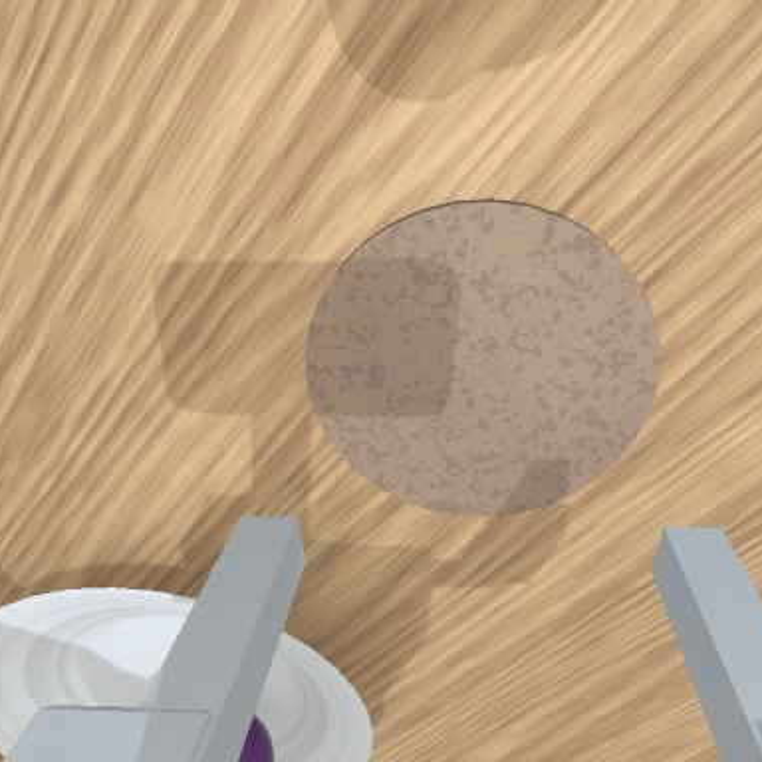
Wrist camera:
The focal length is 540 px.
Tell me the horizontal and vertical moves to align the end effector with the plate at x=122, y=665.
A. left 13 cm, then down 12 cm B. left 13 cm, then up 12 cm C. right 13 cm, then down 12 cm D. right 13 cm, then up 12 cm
A
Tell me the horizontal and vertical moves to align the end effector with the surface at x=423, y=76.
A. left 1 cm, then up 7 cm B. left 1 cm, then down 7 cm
A
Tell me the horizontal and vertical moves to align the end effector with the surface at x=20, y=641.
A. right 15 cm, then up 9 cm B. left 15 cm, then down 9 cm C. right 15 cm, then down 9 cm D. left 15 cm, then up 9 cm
B
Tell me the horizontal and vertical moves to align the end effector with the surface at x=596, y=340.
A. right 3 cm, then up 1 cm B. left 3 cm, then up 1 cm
A
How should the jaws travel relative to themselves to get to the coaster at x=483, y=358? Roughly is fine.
right 0 cm, then up 1 cm, then forward 5 cm
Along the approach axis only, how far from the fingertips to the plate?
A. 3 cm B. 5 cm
B
